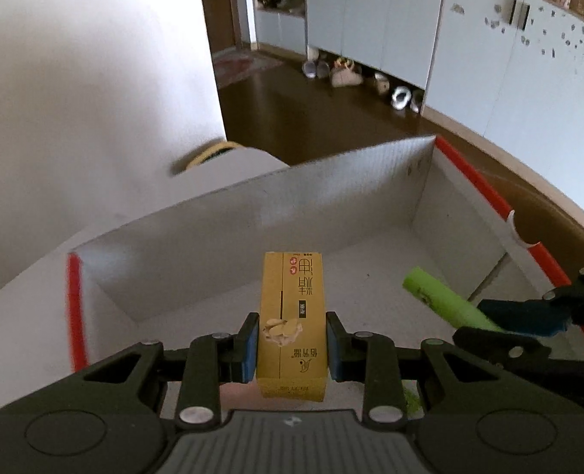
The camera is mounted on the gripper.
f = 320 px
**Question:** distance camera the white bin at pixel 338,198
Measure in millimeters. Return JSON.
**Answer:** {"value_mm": 236}

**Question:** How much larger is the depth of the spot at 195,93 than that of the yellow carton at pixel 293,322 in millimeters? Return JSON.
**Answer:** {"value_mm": 860}

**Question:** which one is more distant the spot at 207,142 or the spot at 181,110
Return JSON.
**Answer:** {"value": "spot at 207,142"}

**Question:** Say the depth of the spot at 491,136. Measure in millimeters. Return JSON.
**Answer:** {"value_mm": 1459}

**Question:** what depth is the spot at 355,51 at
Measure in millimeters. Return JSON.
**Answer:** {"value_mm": 1826}

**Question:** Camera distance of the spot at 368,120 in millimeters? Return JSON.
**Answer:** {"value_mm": 1761}

